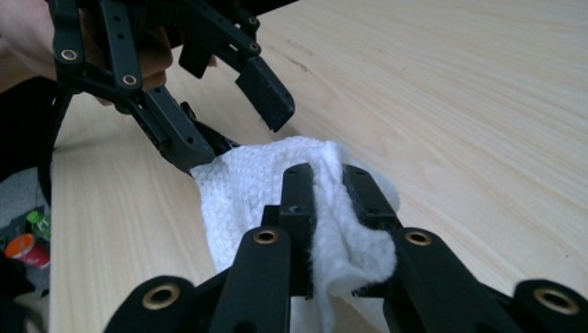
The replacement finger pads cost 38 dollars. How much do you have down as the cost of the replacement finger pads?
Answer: The replacement finger pads cost 38 dollars.
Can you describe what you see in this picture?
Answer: My black gripper is pinching a white textured cloth above a light wood-grain table, while a second black gripper, with a hand behind it, is at the cloth's other side.
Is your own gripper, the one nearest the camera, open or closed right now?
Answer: Closed on the white cloth.
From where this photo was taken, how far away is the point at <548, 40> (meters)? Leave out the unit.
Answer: 0.296
